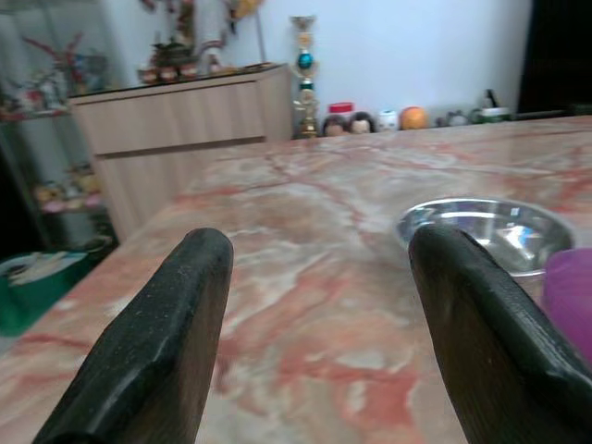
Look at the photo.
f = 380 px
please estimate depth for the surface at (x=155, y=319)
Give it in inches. It's roughly 2.5 in from the lens.
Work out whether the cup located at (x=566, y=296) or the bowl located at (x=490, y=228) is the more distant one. The bowl lies farther out.
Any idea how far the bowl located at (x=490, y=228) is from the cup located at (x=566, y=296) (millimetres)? Best guess: 176 mm.
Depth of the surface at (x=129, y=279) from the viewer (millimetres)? It's roughly 408 mm from the lens.
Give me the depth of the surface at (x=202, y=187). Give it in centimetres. Depth: 68.8 cm.
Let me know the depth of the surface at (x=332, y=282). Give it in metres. The surface at (x=332, y=282) sits about 0.356 m away.
